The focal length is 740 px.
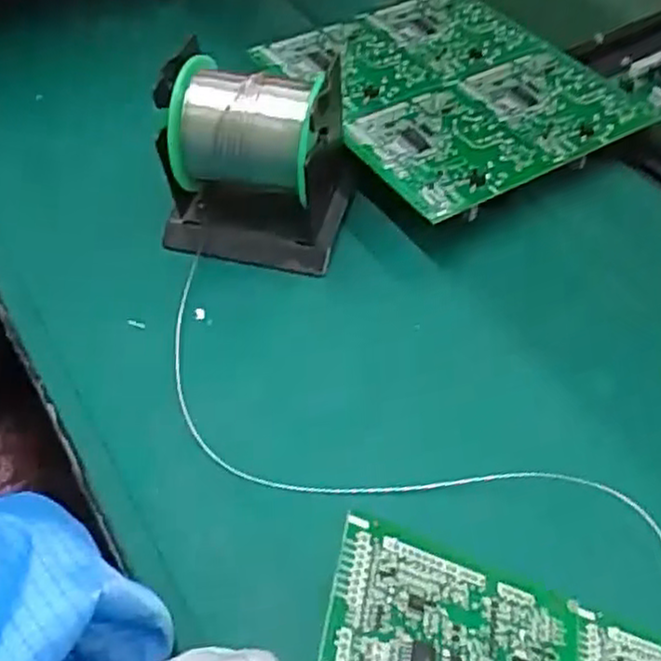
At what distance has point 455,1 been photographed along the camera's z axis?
535 mm

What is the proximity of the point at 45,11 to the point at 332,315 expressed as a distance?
336mm

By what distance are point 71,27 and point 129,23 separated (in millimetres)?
42

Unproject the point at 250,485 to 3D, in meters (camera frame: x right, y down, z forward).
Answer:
(-0.034, 0.067, 0.322)

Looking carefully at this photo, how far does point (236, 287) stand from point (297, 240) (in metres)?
0.04

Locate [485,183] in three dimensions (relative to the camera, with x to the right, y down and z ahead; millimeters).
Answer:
(83, -79, 400)

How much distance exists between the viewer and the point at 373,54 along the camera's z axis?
0.48 meters

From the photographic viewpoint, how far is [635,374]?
354mm

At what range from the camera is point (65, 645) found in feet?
0.75

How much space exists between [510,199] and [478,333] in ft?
0.28

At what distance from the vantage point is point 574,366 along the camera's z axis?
35.6 cm

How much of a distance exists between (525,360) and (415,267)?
74 mm

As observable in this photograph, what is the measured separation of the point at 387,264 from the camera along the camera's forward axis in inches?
15.29

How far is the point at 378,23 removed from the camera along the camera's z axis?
20.51 inches

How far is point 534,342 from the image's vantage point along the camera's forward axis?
35.9 cm

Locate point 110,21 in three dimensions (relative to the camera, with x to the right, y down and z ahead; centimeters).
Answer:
(-16.1, -22.5, 54.4)

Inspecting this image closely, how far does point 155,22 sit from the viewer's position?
0.54 metres

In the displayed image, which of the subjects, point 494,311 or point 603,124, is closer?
point 494,311

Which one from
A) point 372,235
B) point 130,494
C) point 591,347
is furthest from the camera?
point 372,235

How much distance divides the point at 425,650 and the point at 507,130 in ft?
1.03

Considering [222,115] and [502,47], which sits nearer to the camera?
[222,115]

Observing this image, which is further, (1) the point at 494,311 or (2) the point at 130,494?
(1) the point at 494,311

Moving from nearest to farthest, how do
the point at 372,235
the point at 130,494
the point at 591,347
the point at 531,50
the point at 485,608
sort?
the point at 485,608 < the point at 130,494 < the point at 591,347 < the point at 372,235 < the point at 531,50
